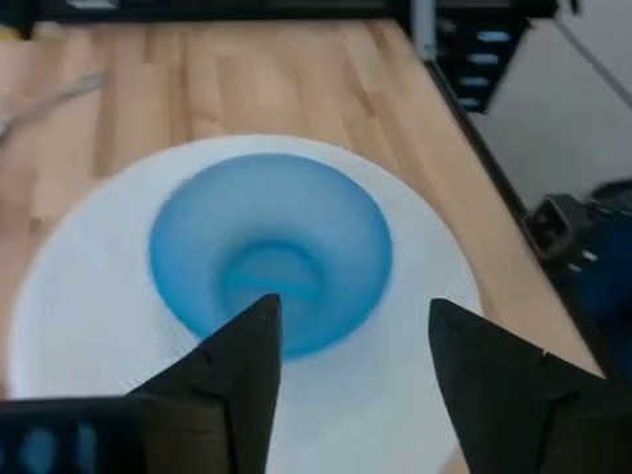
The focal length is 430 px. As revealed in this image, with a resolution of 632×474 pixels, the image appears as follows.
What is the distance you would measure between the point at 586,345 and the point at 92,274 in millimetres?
416

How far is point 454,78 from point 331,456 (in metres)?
0.699

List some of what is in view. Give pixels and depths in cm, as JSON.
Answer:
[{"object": "placemat", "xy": [67, 303], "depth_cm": 33.4}]

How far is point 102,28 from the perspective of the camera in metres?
0.567

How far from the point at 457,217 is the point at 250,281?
0.708 ft

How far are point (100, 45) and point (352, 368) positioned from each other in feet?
1.665

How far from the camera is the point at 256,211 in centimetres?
37.4

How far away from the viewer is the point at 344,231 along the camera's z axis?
0.353m

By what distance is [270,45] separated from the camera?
0.579 metres

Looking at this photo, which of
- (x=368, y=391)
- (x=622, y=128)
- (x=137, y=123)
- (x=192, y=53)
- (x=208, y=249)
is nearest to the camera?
(x=368, y=391)

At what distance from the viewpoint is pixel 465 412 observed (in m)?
0.085

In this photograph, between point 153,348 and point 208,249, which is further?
point 208,249

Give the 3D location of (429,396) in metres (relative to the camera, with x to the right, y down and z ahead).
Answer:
(0.085, 0.119, 0.314)

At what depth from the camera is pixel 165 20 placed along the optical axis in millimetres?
592

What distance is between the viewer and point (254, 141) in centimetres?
46.2

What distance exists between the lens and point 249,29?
59.9cm

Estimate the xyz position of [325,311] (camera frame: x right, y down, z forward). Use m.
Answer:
(0.008, 0.059, 0.338)
